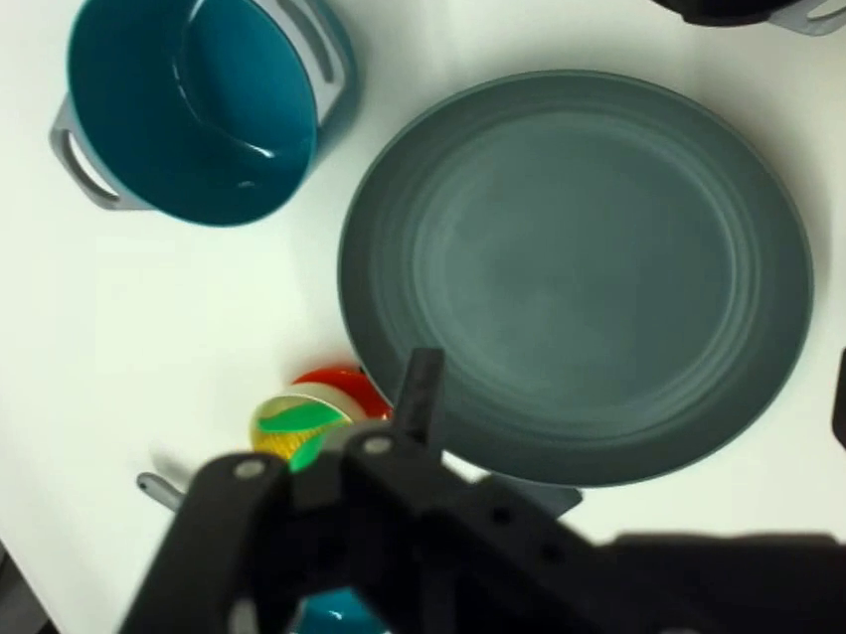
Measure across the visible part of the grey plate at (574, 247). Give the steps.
Real size ≈ 25.1 cm
Opposite edges: (407, 125), (746, 428)
Size in pixels = sqrt((746 - 407)^2 + (428 - 125)^2) = 455 px
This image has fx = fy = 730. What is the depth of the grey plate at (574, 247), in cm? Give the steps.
Depth = focal length * real size / size in pixels = 730 * 25.1 / 455 = 40.3 cm
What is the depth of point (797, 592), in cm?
8.6
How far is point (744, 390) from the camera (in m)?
0.412
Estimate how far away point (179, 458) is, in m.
0.555
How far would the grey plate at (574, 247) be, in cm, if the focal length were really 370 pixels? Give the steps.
Depth = focal length * real size / size in pixels = 370 * 25.1 / 455 = 20.4 cm
